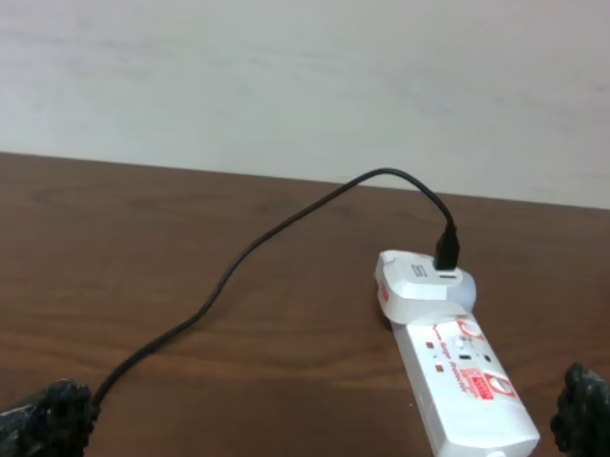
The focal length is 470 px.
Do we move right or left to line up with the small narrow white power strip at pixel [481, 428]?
Right
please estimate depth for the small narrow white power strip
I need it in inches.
Around 10.7 inches
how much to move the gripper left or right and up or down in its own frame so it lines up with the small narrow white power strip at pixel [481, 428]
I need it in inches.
Right 3.9 inches / down 5.4 inches
